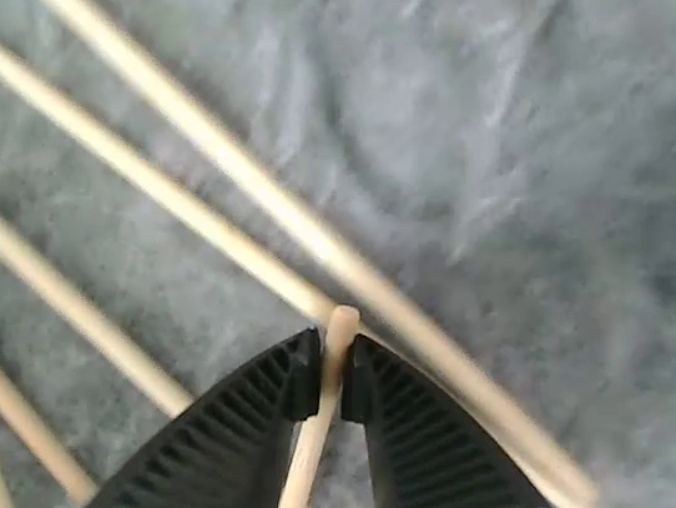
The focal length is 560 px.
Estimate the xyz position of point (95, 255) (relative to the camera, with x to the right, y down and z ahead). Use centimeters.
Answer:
(-6.0, 0.0, 14.2)

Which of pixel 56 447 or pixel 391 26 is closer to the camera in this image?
pixel 391 26

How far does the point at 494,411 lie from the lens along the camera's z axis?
125mm

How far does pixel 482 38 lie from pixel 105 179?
0.091 metres

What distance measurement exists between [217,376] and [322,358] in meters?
0.030

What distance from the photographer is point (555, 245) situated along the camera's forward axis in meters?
0.118

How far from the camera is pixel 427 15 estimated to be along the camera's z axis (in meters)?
0.114

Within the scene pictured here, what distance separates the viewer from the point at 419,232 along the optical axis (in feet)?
0.405

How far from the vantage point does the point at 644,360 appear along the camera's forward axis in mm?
119

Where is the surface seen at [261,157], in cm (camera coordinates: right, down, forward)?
(-1.7, -2.2, 12.8)

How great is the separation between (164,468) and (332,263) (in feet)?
0.178

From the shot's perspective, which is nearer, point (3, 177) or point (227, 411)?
point (227, 411)

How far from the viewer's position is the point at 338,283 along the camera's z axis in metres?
0.128

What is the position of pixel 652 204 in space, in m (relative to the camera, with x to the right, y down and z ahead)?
(0.063, -0.010, 0.113)

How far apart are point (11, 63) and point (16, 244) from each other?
0.142 ft

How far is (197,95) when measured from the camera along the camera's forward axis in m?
0.128

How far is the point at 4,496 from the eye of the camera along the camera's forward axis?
0.155m

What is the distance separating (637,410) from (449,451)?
0.055 meters

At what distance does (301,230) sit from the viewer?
4.94 inches

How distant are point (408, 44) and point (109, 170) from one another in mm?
75
